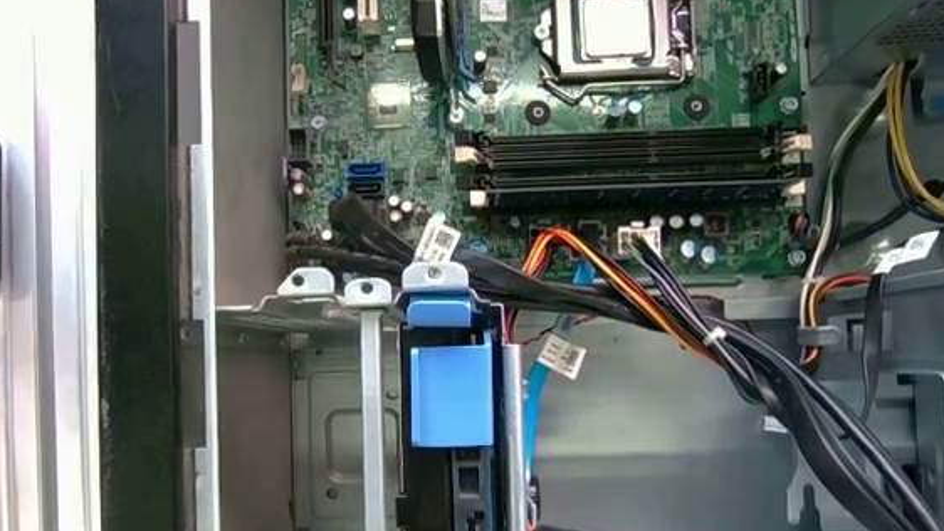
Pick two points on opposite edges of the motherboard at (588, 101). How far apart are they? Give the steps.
True size ~ 24.2 cm
Endpoints: (289, 101), (800, 101)
Size in the image = 800 - 289 = 511 px
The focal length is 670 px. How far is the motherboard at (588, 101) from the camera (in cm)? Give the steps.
Depth = focal length * true size / size in the image = 670 * 24.2 / 511 = 31.7 cm
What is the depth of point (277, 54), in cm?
31.0
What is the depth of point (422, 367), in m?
0.173
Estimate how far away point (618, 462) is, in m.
0.326
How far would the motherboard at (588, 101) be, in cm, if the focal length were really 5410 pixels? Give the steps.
Depth = focal length * true size / size in the image = 5410 * 24.2 / 511 = 256.2 cm
